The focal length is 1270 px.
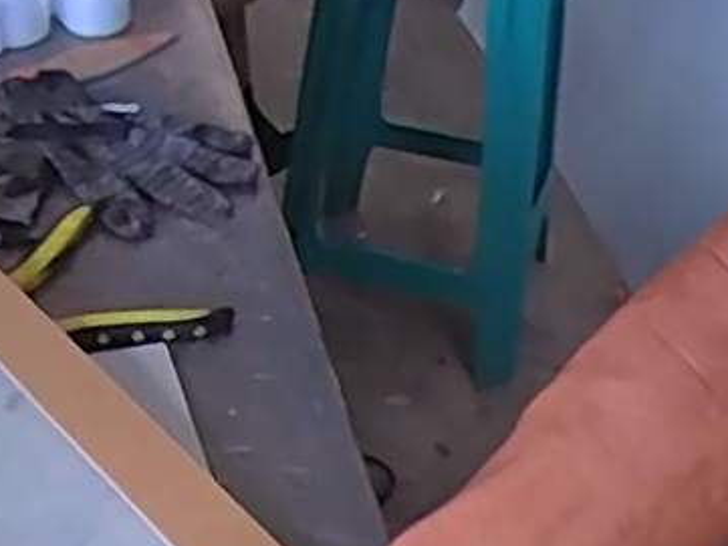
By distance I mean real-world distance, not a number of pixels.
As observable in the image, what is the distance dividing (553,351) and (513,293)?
146mm

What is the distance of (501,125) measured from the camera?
173.8 centimetres

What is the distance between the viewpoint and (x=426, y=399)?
175.6 cm

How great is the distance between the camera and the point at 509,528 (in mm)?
374

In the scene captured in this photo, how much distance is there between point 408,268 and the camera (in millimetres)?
1775

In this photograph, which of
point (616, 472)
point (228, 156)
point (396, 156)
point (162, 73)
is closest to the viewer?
point (616, 472)

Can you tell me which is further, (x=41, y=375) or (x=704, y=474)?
(x=41, y=375)

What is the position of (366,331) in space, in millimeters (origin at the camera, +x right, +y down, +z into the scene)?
(3, 81, 1744)

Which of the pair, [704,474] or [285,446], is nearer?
[704,474]

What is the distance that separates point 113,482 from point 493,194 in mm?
1224

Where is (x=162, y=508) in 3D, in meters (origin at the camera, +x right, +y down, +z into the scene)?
(-0.095, 0.111, 0.590)

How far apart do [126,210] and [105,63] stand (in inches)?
7.87

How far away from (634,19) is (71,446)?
5.097 ft

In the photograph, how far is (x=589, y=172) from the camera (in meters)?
2.055

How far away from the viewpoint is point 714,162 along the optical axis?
227.2 centimetres

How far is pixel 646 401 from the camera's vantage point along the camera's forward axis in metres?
0.394

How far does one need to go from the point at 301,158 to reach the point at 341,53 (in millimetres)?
188

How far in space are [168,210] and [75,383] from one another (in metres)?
0.175

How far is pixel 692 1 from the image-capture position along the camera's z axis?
6.721 feet

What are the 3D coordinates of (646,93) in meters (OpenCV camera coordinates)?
(0.459, -0.292, 2.087)

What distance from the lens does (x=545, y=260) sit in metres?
1.968

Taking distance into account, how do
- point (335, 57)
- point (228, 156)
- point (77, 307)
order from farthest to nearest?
point (335, 57), point (228, 156), point (77, 307)

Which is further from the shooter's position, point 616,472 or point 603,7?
point 603,7
